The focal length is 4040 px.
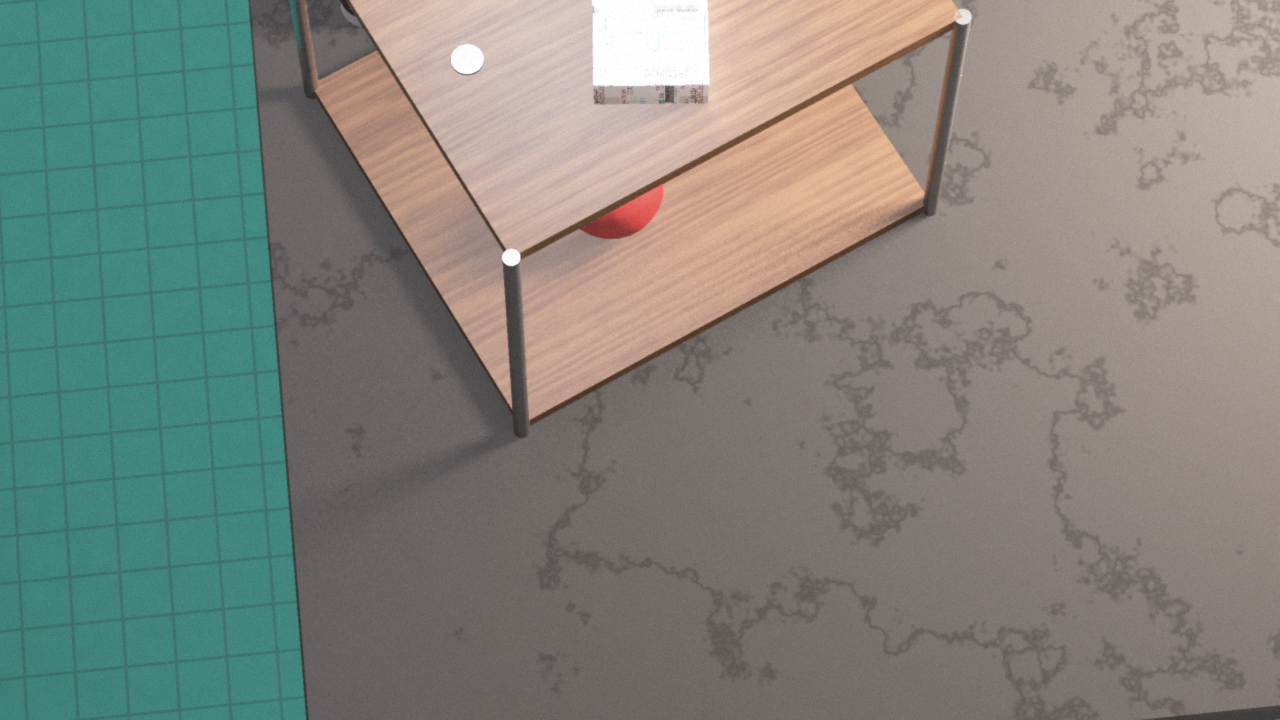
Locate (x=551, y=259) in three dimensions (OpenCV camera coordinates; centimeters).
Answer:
(-6.5, -7.3, 294.8)

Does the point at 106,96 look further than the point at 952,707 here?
Yes

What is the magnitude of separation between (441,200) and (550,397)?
0.576 ft

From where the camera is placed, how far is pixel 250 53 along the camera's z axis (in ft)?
13.165

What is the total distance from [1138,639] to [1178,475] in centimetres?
12.9

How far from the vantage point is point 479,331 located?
292.6cm

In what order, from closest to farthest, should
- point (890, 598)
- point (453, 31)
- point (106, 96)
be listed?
point (453, 31)
point (890, 598)
point (106, 96)

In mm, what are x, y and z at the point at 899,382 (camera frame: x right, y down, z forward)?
(188, 16, 2926)

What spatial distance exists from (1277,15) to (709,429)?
54.6cm

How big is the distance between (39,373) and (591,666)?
119.0 centimetres

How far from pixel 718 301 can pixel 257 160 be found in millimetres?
1130

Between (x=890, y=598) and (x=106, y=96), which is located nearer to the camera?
(x=890, y=598)

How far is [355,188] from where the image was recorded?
2.982 meters

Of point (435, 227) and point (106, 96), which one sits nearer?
point (435, 227)

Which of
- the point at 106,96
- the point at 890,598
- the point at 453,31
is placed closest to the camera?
the point at 453,31

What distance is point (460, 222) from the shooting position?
295.9 cm

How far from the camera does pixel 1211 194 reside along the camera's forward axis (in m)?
2.984

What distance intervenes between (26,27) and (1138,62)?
55.36 inches

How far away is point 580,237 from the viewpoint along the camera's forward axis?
295.5cm

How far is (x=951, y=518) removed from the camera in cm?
288.6

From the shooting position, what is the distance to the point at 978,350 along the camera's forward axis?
2936 mm

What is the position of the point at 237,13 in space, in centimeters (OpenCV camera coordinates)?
(-40.2, -34.6, 403.0)

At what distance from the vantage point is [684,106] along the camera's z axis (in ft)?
8.744
